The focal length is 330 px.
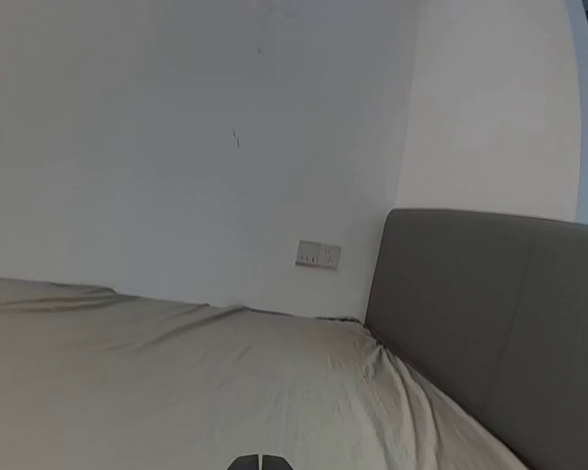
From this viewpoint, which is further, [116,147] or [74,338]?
[116,147]

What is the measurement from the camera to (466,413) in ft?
2.136

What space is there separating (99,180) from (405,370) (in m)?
1.269

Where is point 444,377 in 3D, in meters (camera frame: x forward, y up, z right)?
(0.769, -0.360, 0.417)

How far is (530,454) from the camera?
43.5 cm

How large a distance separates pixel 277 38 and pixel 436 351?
1285mm

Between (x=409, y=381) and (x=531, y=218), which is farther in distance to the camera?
(x=409, y=381)

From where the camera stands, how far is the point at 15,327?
25.41 inches

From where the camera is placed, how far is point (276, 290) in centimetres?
128.4

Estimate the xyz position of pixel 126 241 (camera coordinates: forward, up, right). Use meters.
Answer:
(1.152, -0.001, -0.636)

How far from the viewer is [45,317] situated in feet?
2.486

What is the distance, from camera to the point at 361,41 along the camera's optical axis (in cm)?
130.1

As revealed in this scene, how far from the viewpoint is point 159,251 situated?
3.876 ft

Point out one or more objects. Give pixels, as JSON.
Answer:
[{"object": "grey padded headboard", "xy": [581, 351]}]

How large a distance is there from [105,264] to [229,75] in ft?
2.882

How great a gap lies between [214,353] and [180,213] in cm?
61.0

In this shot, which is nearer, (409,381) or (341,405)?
(341,405)

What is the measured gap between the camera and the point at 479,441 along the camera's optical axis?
53.5 centimetres
